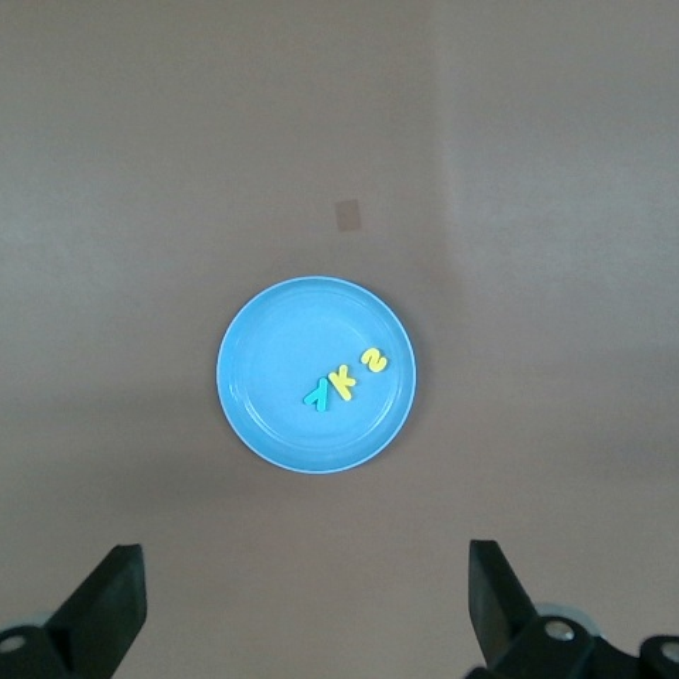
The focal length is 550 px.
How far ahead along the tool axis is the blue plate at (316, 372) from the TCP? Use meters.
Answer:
Still 0.399 meters.
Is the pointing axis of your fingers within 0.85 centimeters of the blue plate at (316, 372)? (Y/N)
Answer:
N
